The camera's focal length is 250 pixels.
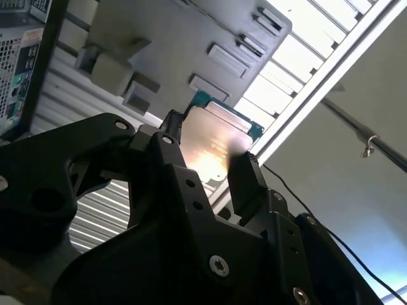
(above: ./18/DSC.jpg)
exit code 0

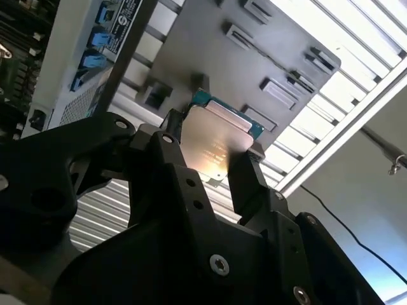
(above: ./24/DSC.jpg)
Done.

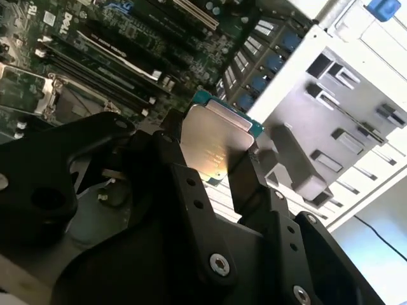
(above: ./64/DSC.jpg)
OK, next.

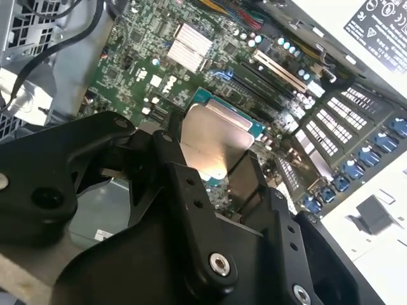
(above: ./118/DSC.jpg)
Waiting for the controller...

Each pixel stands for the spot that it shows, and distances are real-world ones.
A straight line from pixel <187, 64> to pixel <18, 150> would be 1 foot long.
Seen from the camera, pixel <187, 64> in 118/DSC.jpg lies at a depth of 1 foot.
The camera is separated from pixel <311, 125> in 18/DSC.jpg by 4 feet.
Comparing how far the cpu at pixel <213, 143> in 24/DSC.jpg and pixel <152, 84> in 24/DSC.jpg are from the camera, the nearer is the cpu at pixel <213, 143> in 24/DSC.jpg.
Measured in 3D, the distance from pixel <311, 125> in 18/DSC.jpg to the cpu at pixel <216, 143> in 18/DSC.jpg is 4 feet.
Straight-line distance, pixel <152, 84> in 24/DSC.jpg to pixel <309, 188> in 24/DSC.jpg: 5 feet.
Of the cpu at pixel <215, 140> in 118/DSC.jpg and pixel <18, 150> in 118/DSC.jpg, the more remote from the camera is the cpu at pixel <215, 140> in 118/DSC.jpg.
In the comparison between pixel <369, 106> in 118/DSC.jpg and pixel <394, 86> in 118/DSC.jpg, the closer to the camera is pixel <394, 86> in 118/DSC.jpg.
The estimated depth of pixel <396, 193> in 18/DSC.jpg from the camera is 5 feet.
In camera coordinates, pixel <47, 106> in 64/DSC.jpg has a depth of 1 foot.
